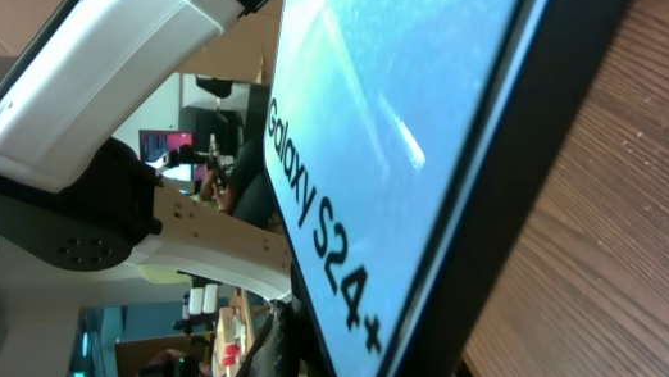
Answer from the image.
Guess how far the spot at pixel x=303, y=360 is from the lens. 7.5 cm
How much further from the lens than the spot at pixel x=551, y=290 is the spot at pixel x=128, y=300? 345.6 cm
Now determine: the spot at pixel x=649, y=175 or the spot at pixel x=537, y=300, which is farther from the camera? the spot at pixel x=537, y=300
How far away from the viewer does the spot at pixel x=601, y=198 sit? 30.5 cm
